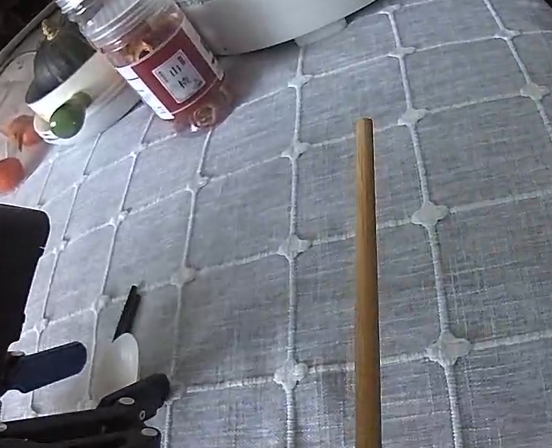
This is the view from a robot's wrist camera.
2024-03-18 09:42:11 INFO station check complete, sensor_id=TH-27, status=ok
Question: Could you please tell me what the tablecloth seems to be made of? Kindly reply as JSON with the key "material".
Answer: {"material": "woven fabric"}

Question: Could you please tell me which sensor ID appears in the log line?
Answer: TH-27

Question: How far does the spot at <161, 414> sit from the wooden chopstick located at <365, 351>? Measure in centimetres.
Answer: 14.6cm

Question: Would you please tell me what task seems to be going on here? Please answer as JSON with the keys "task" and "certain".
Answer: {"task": "possibly handling items on a table", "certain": false}

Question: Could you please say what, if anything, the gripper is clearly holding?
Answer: Nothing that can be clearly seen

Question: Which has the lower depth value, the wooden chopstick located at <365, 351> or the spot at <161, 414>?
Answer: The wooden chopstick located at <365, 351>

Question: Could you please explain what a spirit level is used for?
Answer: A spirit level is used to check whether a surface is perfectly horizontal or vertical.

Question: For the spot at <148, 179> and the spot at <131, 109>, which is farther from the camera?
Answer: The spot at <131, 109>

